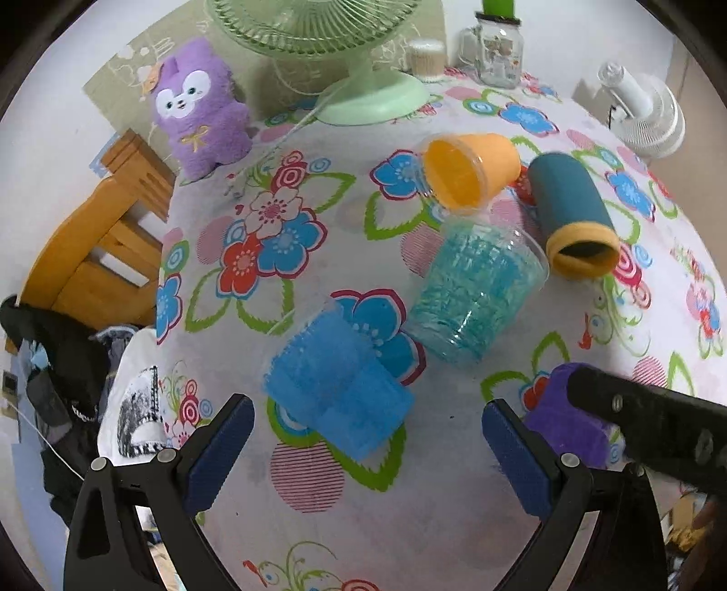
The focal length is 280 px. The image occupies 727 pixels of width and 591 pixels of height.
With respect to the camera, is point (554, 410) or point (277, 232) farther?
point (277, 232)

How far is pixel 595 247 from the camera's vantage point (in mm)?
171

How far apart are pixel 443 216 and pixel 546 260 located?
11.4 centimetres

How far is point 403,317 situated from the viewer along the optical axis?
0.671 feet

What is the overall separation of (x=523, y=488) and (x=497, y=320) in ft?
0.302

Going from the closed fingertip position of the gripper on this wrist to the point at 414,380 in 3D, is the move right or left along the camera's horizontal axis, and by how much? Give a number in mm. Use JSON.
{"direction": "right", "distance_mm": 33}

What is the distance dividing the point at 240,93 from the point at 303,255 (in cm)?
35.6

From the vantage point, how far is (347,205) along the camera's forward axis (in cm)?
25.4

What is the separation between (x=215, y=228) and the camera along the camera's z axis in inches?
11.27

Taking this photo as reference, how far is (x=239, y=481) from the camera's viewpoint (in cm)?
18.2

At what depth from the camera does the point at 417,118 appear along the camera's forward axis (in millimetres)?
292

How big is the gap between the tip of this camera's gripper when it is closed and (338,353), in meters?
0.024

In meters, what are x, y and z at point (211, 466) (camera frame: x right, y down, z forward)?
(-0.051, 0.049, 0.072)

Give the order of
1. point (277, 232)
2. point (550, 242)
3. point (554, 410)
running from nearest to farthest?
point (554, 410)
point (550, 242)
point (277, 232)

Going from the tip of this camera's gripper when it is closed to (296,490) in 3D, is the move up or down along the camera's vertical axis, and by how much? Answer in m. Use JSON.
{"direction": "down", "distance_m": 0.093}

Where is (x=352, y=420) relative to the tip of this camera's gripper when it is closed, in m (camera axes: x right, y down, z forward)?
(-0.007, 0.018, 0.005)

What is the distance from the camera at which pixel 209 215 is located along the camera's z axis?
0.984 feet

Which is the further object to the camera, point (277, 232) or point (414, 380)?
point (277, 232)

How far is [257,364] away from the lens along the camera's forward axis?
0.703 feet

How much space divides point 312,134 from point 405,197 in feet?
0.625

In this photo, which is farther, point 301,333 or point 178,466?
point 301,333

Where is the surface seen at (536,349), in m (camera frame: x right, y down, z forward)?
(0.124, 0.024, 0.176)

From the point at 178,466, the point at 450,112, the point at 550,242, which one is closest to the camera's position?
the point at 178,466

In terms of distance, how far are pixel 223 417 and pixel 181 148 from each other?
40.1cm

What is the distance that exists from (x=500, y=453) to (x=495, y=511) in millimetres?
100

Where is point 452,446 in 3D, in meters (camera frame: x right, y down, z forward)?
(0.058, 0.086, 0.166)

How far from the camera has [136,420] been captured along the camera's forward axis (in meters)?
0.314
